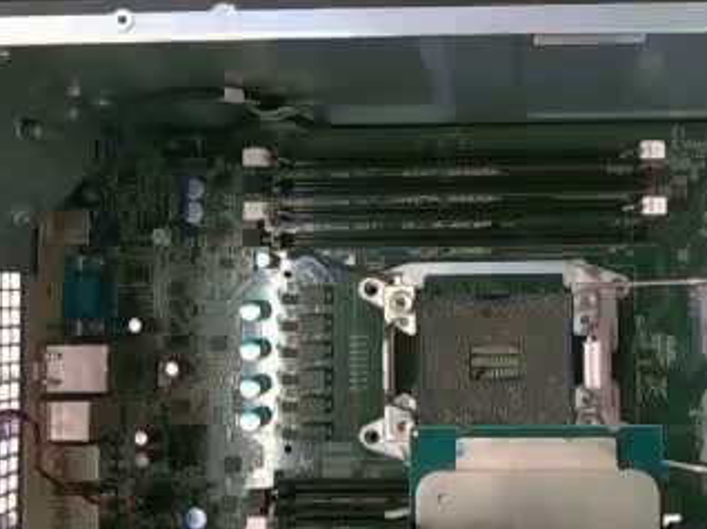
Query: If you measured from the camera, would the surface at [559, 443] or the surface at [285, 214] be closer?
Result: the surface at [559, 443]
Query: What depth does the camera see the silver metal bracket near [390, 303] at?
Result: about 13 inches
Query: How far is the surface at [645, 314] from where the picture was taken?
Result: about 13 inches
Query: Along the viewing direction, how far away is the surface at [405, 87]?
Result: about 12 inches
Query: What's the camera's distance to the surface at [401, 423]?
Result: about 13 inches
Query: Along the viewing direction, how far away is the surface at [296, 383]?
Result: about 14 inches
